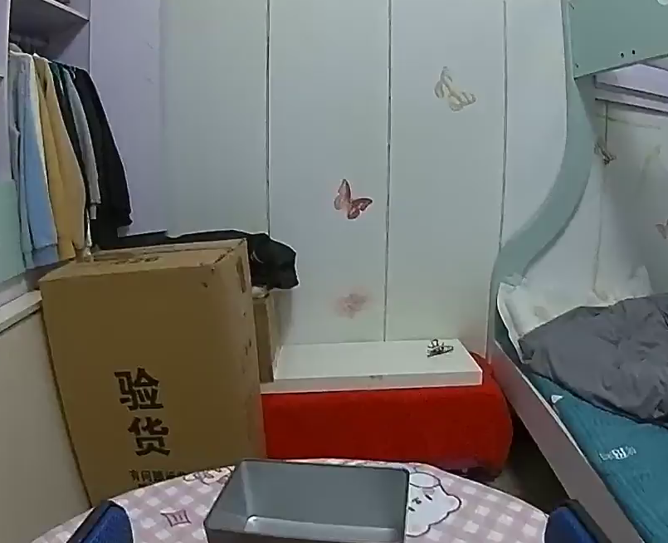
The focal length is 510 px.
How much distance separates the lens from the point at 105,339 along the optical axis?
102.9 centimetres

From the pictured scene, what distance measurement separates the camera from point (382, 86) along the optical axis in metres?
1.61

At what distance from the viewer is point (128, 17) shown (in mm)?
1462

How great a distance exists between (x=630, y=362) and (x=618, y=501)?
1.606 ft

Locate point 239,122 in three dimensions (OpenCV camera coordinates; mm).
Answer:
(-307, -498, 1630)

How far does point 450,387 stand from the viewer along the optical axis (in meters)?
1.48

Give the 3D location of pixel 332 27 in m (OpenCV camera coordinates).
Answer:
(-0.007, -0.815, 1.570)

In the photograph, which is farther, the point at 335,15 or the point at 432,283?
the point at 432,283

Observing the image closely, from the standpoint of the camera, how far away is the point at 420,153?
1660mm

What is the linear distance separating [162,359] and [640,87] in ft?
5.87

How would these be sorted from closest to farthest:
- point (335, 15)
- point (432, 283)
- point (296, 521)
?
point (296, 521) < point (335, 15) < point (432, 283)

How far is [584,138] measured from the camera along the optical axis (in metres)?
1.62

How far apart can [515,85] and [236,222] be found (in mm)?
1056

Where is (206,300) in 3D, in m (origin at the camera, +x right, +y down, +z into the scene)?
(-0.258, 0.055, 1.017)

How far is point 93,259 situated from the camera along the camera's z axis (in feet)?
3.90

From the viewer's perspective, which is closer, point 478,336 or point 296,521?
point 296,521

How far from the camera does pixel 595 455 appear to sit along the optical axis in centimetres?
96.3

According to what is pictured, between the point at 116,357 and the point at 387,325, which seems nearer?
the point at 116,357

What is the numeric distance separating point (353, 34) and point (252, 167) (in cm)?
55.9

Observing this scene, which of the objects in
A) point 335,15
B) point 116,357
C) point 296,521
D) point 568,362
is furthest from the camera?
point 335,15

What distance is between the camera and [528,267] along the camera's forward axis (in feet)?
5.63

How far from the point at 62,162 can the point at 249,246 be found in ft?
1.87

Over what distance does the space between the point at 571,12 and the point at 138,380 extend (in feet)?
5.76
